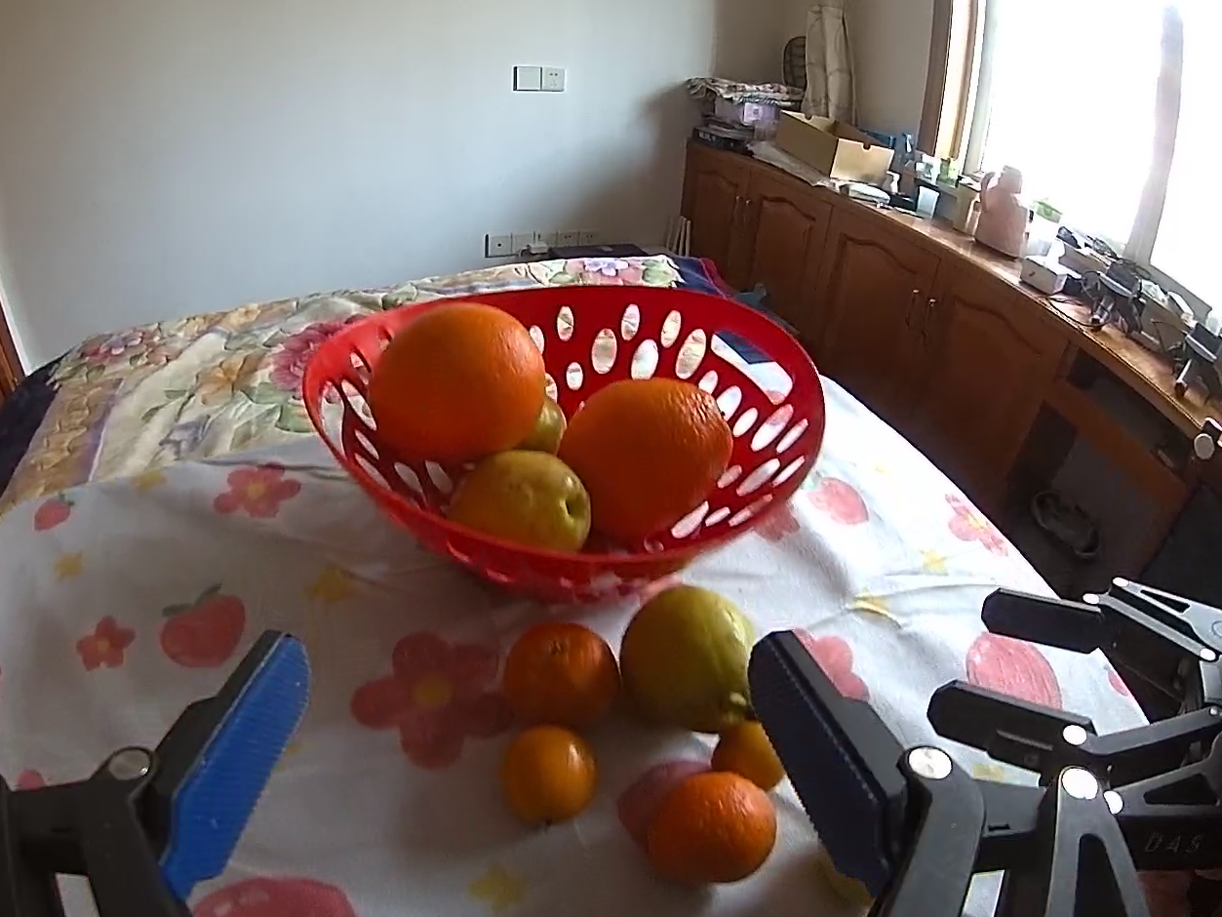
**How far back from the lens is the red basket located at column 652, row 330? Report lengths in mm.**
361 mm.

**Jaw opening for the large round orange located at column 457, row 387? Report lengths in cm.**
That'd be about 8.4 cm.

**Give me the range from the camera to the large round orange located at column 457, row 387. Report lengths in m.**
Depth: 0.261 m.

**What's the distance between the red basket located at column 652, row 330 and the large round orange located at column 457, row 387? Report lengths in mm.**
Straight line: 156 mm.

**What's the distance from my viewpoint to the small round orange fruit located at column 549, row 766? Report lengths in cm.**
That's 19.1 cm.

